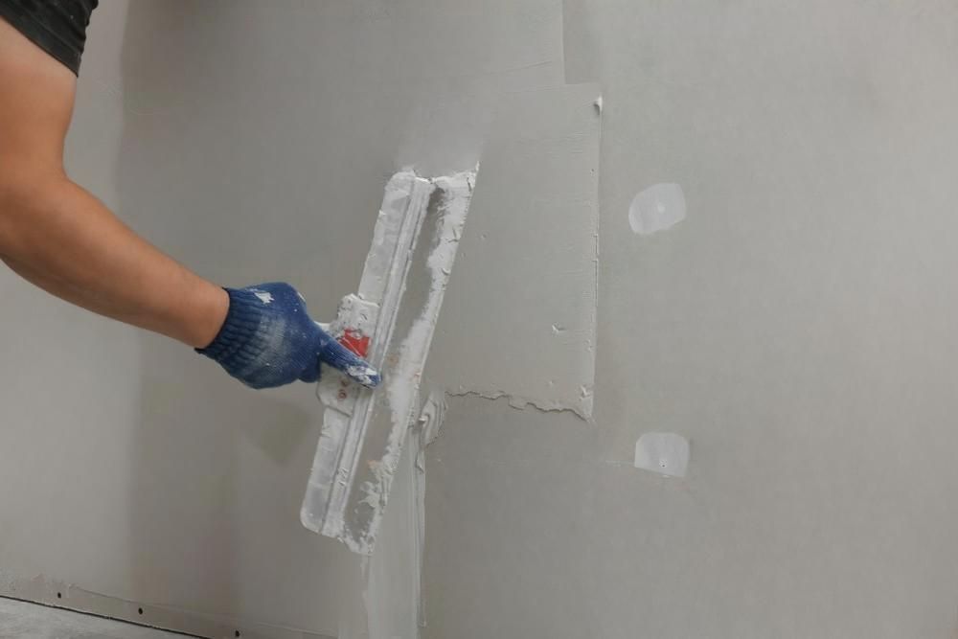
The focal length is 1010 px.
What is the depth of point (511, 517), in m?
1.032
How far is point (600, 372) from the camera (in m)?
0.984
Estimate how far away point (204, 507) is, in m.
1.194
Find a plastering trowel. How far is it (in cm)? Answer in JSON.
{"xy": [389, 350], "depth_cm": 94.7}
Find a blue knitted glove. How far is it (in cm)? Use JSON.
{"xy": [279, 341], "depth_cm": 90.0}
